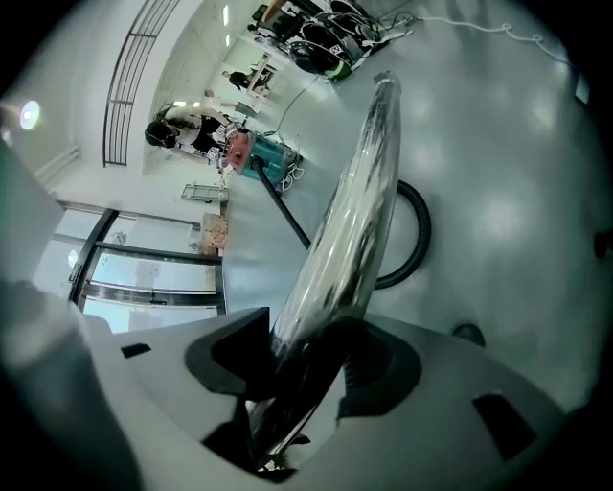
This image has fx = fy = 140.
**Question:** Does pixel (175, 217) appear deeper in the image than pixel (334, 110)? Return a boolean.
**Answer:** true

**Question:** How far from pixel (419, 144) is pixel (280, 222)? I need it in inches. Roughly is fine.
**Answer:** 36

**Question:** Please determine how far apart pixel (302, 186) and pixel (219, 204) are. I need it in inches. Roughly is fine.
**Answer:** 129

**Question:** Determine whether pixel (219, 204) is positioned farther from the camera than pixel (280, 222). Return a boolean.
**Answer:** true

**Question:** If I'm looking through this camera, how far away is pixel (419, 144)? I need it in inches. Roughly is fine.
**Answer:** 15

